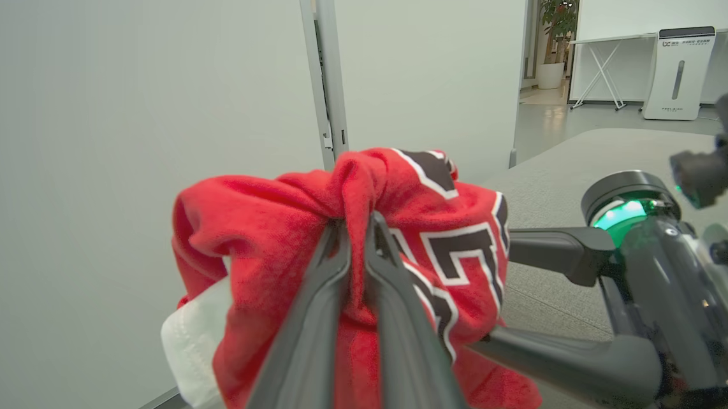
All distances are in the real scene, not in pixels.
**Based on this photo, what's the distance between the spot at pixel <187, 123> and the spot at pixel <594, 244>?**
The 3D distance between the spot at pixel <187, 123> and the spot at pixel <594, 244> comes to 57.7cm.

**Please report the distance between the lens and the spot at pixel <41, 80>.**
The camera sees the spot at pixel <41, 80> at a depth of 37.9cm.

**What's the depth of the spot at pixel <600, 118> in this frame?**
As far as I can tell, the spot at pixel <600, 118> is 312.1cm from the camera.

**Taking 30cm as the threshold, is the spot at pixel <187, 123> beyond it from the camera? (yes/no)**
yes

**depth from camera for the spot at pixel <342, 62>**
In camera coordinates, the spot at pixel <342, 62> has a depth of 71.4cm.

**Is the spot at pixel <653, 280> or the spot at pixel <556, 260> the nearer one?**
When the spot at pixel <653, 280> and the spot at pixel <556, 260> are compared by distance to the camera, the closer is the spot at pixel <653, 280>.

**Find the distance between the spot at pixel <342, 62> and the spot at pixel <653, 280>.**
Measured point to point, the spot at pixel <342, 62> and the spot at pixel <653, 280> are 71.0cm apart.

